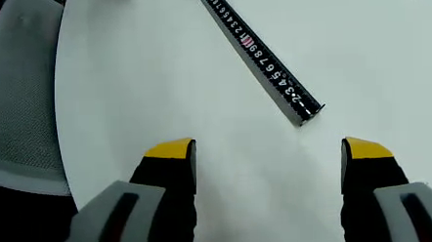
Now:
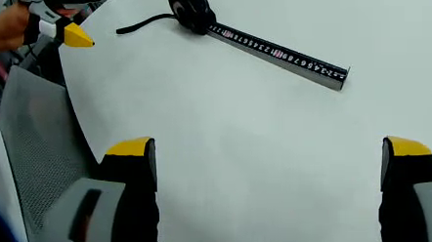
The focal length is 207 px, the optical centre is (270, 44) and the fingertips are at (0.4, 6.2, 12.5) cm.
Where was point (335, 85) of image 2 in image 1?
[295, 119]
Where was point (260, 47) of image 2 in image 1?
[232, 24]
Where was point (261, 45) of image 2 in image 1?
[235, 22]
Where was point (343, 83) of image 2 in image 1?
[306, 121]
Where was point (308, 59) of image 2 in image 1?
[278, 65]
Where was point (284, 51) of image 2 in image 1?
[256, 41]
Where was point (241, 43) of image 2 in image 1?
[217, 11]
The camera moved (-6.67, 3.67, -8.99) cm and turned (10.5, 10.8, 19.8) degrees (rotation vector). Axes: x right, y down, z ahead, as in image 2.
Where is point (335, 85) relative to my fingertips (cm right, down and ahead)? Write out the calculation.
In image 1: (295, 119)
Lens distortion: small
Corrected for the turn = (295, 119) rotated by (-10.5, -10.8, -19.8) degrees = (289, 156)
Shift in y = 156 - 85 = 71 px
Pixels from centre = 156 - 44 = 112 px
Depth = (focal length · move down - pixels from centre · move ahead) / shift = (207 · 3.67 - 112 · (-8.99)) / 71 = (759.69 - (-1006.88)) / 71 = 1766.57 / 71 = 24.9 cm
Right of the camera ≈ 8.2 cm
Down from the camera ≈ 5.2 cm
Offset = (right, down, depth) - fingertips = (8.2, 5.2, 24.9) - (0.4, 6.2, 12.5) = (7.8, -1.0, 12.4) cm
Between the fingers? no
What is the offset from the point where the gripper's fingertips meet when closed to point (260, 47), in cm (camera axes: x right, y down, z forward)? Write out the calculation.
In image 1: (232, 24)
Lens distortion: small
Corrected for the turn = (232, 24) rotated by (-10.5, -10.8, -19.8) degrees = (192, 83)
Shift in x = 192 - 260 = -68 px
Pixels from centre = 192 - 270 = -78 px
Depth = (focal length · move right - pixels from centre · move ahead) / shift = (207 · (-6.67) - (-78) · (-8.99)) / (-68) = (-1380.69 - 701.22) / (-68) = -2081.91 / (-68) = 30.6 cm
Right of the camera = (x - centre x) · depth / focal length = (260 - 270) · 30.6 / 207 = -1.5 cm
Down from the camera = (y - centre y) · depth / focal length = (47 - 44) · 30.6 / 207 = 0.4 cm
Offset = (right, down, depth) - fingertips = (-1.5, 0.4, 30.6) - (0.4, 6.2, 12.5) = (-1.9, -5.8, 18.1) cm
Between the fingers? no
